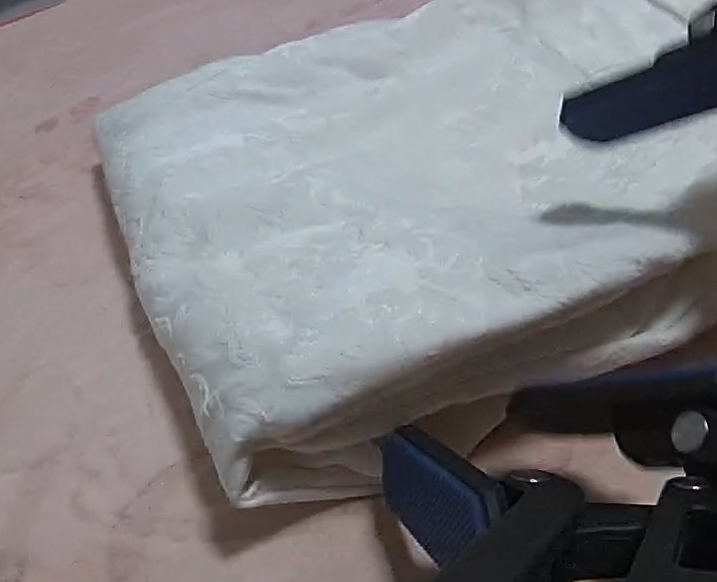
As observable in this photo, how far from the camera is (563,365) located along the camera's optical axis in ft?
0.619

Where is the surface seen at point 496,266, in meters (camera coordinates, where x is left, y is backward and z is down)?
(-0.038, -0.199, -0.006)

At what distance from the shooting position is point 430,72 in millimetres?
306

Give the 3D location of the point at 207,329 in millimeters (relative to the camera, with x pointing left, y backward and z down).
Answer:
(39, -190, 10)

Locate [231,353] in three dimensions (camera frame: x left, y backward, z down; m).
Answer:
(0.031, -0.181, 0.016)

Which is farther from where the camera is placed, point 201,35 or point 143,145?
point 201,35

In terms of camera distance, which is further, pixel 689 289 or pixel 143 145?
pixel 143 145

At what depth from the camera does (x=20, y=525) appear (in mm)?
169

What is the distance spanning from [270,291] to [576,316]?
8.2cm

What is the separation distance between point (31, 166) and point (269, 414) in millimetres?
259

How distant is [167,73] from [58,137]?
8.5cm

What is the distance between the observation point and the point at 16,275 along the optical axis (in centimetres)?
26.8

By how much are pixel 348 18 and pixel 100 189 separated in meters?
0.214

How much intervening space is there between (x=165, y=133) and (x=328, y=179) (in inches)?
2.97

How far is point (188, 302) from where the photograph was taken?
0.655ft

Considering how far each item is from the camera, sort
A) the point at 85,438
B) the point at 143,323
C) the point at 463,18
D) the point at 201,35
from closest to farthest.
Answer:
the point at 85,438 → the point at 143,323 → the point at 463,18 → the point at 201,35

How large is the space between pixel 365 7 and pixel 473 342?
1.126ft

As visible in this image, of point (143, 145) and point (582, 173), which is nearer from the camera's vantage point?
point (582, 173)

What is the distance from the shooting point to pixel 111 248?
0.272m

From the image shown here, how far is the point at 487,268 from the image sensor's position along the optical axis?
19.9 cm

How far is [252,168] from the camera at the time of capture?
25.2 cm

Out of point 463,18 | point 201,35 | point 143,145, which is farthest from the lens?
point 201,35

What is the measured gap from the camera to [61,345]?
22.6 cm
